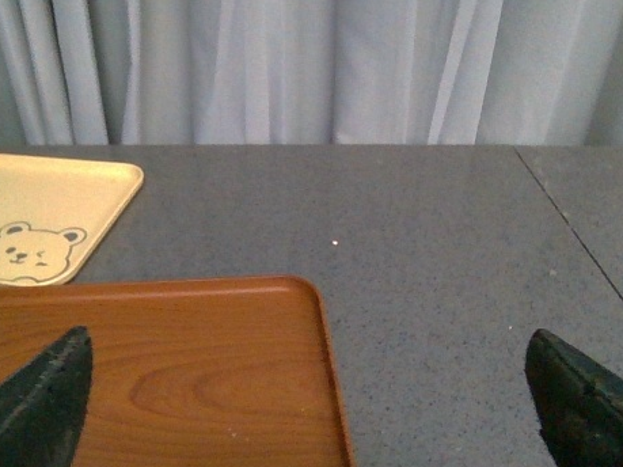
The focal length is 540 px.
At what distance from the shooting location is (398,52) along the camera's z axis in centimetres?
61.9

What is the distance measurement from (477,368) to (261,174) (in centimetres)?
34.1

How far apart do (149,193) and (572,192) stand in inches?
18.78

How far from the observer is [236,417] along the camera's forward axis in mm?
363

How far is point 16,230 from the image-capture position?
531 mm

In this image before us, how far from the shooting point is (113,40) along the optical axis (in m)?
0.632

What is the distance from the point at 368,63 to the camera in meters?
0.632

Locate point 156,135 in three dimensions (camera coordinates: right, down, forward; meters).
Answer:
(-0.207, -0.132, 0.707)

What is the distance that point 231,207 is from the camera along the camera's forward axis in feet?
1.908

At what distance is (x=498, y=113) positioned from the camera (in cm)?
68.7

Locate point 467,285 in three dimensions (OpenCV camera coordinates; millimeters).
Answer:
(136, 46, 490)

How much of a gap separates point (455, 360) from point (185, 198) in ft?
1.087

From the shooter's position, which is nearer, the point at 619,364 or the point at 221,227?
the point at 619,364

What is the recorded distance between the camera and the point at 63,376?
8.3 centimetres

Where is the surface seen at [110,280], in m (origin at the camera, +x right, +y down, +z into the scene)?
(-0.181, 0.042, 0.474)

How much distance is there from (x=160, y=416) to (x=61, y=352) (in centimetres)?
30.0

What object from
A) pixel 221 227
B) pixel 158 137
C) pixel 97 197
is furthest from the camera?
pixel 158 137

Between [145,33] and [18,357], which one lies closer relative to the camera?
[18,357]

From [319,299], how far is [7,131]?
526 mm

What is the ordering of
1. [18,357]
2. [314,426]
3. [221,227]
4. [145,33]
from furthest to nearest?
[145,33]
[221,227]
[18,357]
[314,426]

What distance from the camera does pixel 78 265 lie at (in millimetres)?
477

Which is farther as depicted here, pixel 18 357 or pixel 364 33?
pixel 364 33

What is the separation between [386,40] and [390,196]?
0.176 m
